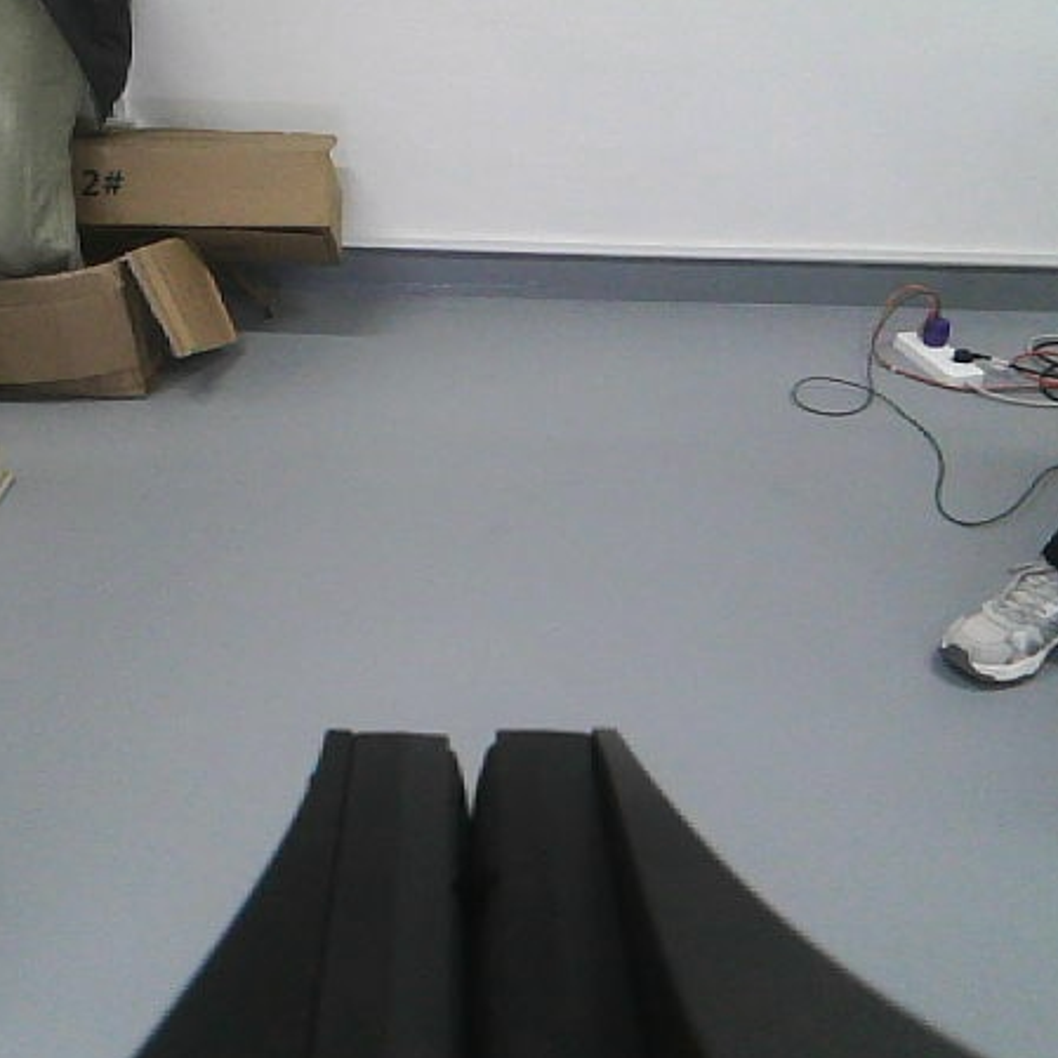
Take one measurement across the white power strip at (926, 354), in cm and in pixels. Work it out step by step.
True span ≈ 20.7 cm
Opposite edges: (893, 338), (982, 382)
Span in the image = √((982 - 893)² + (382 - 338)²) = 99 px
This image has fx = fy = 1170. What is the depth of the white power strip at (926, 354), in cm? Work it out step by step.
Depth = focal length · true span / span in the image = 1170 · 20.7 / 99 = 244.6 cm
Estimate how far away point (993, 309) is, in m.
2.640
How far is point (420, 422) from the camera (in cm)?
214.6
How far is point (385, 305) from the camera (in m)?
2.615
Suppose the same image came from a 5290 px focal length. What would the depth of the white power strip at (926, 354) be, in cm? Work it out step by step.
Depth = focal length · true span / span in the image = 5290 · 20.7 / 99 = 1106.1 cm
